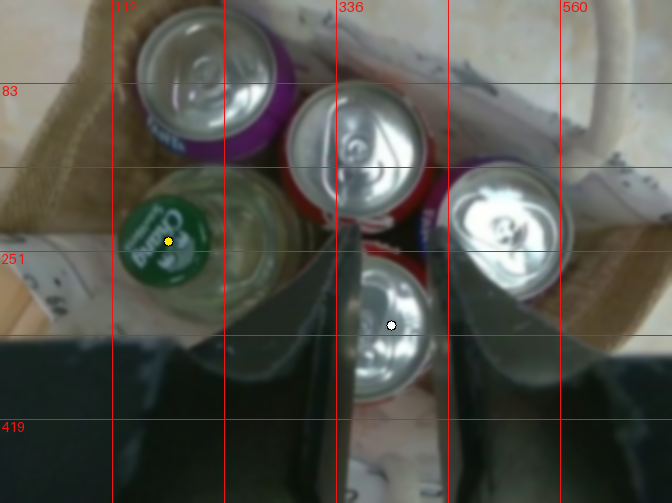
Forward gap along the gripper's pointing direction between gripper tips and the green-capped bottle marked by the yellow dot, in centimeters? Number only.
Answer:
0.9
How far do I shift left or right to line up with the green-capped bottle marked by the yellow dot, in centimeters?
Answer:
left: 6.4
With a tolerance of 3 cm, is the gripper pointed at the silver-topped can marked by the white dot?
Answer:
No
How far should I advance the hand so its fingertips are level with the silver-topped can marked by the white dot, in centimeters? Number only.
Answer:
1.4
